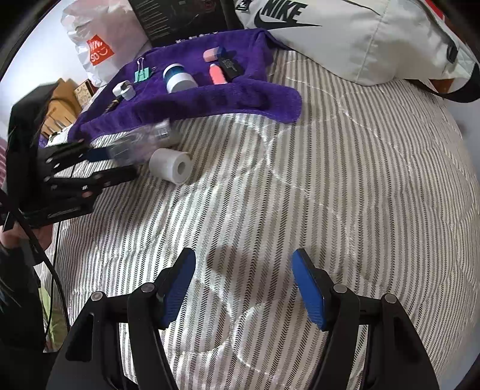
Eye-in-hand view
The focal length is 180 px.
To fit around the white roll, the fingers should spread 2.8 cm.
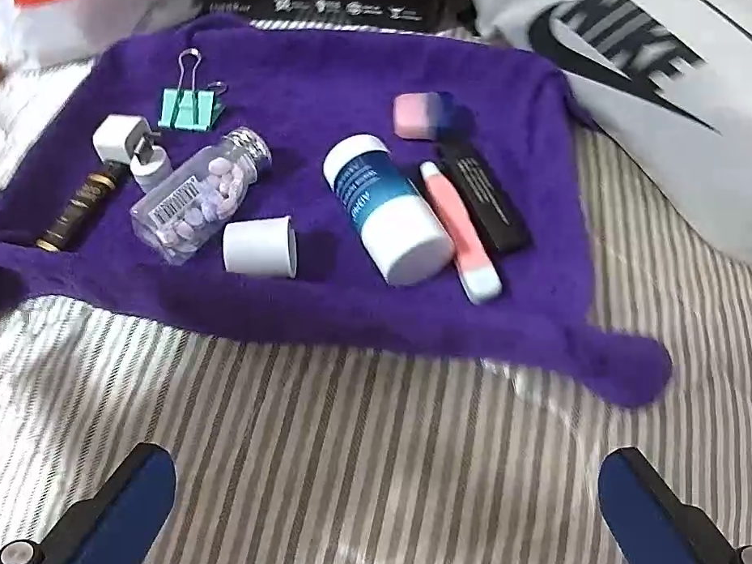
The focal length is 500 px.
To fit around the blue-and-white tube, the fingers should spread 3.4 cm.
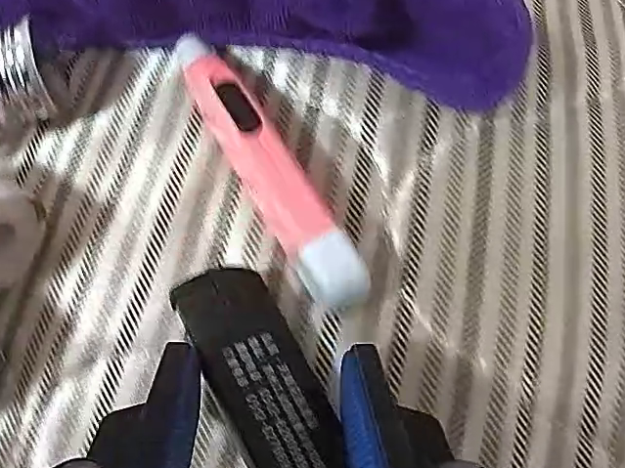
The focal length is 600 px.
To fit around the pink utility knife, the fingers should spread 1.5 cm.
